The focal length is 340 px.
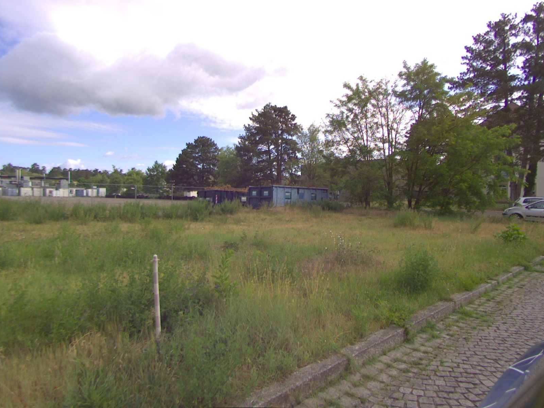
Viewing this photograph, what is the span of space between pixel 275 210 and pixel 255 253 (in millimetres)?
11304

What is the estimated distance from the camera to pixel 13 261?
18.9 ft

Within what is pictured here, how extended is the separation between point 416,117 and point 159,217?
709 inches

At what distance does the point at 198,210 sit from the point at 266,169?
144ft

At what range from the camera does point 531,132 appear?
3425 cm

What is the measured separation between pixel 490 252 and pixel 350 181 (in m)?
15.9

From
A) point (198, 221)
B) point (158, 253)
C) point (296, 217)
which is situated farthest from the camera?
point (296, 217)

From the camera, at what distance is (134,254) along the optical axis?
20.5ft

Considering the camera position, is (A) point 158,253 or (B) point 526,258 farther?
(B) point 526,258

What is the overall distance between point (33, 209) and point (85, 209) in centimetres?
269

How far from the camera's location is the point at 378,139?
74.0 ft

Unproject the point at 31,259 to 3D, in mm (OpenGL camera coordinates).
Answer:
(-4474, -991, -5991)

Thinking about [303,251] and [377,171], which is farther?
[377,171]

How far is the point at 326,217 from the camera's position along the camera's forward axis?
19.3 meters

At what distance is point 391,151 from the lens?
25.1m

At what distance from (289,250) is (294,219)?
949 cm

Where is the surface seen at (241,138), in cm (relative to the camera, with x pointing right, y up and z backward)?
(-581, 1208, -6446)

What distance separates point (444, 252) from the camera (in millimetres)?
8042

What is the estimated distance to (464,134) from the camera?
20.9m

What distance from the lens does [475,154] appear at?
71.5 ft

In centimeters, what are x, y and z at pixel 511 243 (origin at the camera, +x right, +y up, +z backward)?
(629, -99, -938)

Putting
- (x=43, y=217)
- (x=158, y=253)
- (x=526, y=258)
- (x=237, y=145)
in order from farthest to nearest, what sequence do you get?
(x=237, y=145)
(x=43, y=217)
(x=526, y=258)
(x=158, y=253)

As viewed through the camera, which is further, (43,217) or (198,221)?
(198,221)
